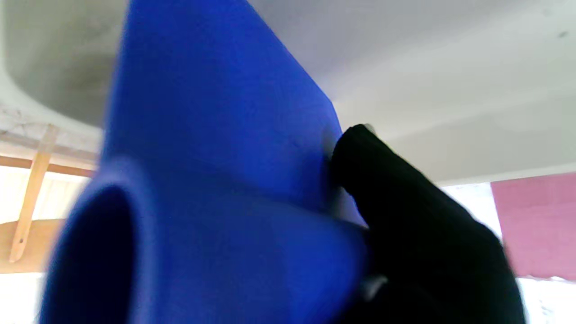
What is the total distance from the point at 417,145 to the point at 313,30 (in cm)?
11.1

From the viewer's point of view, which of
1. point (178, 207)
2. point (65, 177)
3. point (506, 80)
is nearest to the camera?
point (178, 207)

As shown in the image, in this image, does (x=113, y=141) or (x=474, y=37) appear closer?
(x=113, y=141)

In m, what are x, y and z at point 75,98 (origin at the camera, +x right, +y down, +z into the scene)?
(-0.085, -0.027, 0.100)

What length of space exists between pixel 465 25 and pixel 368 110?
64 mm

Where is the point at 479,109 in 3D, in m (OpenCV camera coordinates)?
(0.116, -0.032, 0.143)

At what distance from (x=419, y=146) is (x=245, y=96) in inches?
5.62

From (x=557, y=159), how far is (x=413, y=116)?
0.072 m

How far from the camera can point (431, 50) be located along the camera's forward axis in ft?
0.348

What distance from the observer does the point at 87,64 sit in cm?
9.9

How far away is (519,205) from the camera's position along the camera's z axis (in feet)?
0.563

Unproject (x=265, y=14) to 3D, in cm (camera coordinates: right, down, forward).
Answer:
(-0.6, -5.7, 9.3)

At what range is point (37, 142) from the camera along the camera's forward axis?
0.238 m

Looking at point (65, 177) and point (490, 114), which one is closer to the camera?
point (490, 114)

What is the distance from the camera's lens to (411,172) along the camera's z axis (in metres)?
0.073

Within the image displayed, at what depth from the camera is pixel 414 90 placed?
0.132 m

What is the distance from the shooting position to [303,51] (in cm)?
10.9

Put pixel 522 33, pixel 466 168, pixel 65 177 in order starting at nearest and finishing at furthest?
pixel 522 33 < pixel 466 168 < pixel 65 177

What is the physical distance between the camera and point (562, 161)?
0.403 ft

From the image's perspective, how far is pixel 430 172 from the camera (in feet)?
0.529

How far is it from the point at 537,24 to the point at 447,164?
0.275ft

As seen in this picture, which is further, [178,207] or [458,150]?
[458,150]
